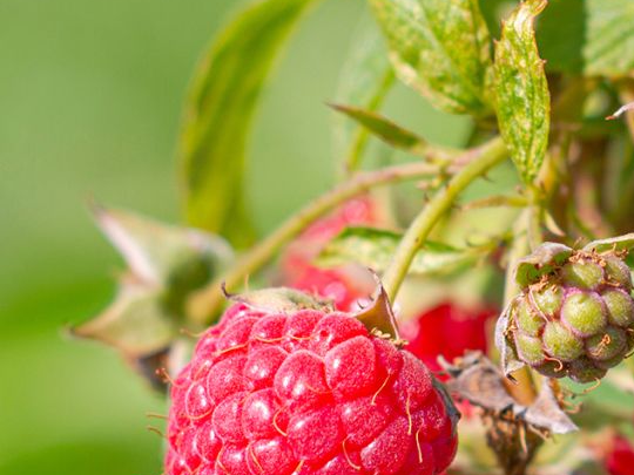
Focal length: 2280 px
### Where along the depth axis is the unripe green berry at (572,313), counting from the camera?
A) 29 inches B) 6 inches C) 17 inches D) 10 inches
B) 6 inches

